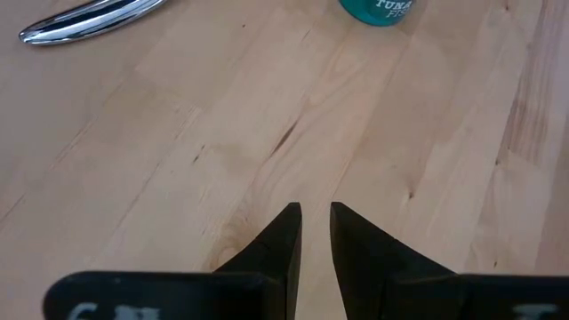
Do you know how far the fingertips are from the shiny utensil handle seen at (92, 19)?
[1] 11.8 in
[2] 21.0 in
[3] 37.4 in
[4] 6.6 in

[4] 6.6 in

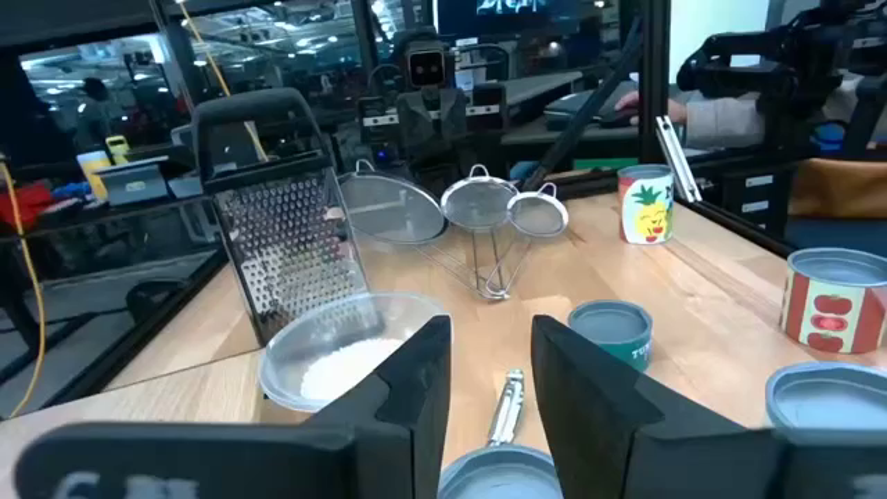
Do you know how far the fingertips are from the bowl seen at (337, 341)?
[1] 13.4 in
[2] 9.5 in
[3] 19.0 in
[4] 6.7 in

[1] 13.4 in

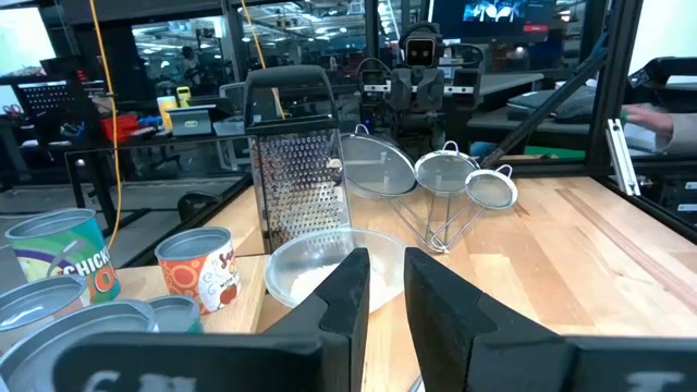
Do you know how far the fingertips are from the tuna can seen at (117, 316)?
[1] 58.7 in
[2] 28.3 in
[3] 6.6 in
[4] 13.7 in

[3] 6.6 in

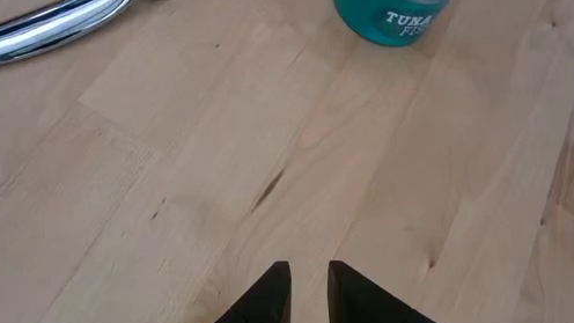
Do you know how far the fingertips are from the shiny utensil handle seen at (35, 32)?
[1] 13.5 in
[2] 6.5 in

[2] 6.5 in

